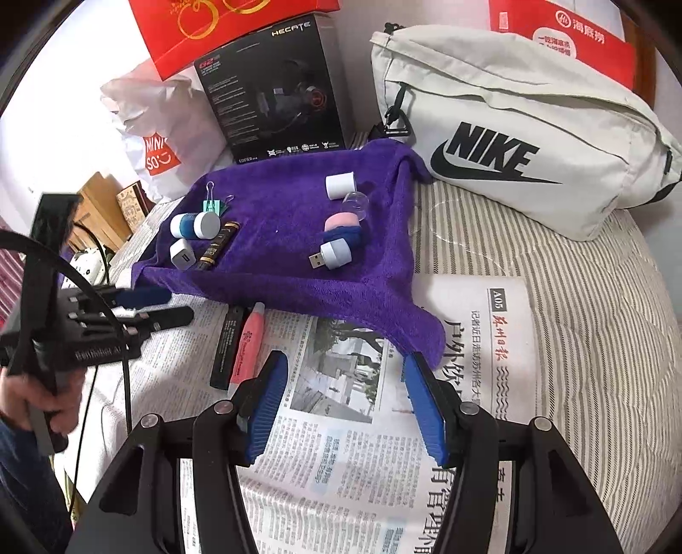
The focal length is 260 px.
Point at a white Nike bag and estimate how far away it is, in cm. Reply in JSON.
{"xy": [510, 120], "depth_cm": 16.9}
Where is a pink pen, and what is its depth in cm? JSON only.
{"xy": [252, 335], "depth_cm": 20.2}
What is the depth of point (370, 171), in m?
0.296
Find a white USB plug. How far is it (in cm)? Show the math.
Pixel: (335, 255)
Edges: (310, 262), (349, 249)
Size in pixels = √((349 - 310)² + (262 - 249)²) = 41 px
Actual size ≈ 3.7 cm
Depth = focal length · actual size / size in pixels = 260 · 3.7 / 41 = 23.5 cm
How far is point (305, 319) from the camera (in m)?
0.214
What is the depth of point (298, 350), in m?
0.200
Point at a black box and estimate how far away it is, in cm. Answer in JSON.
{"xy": [275, 89], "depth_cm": 29.1}
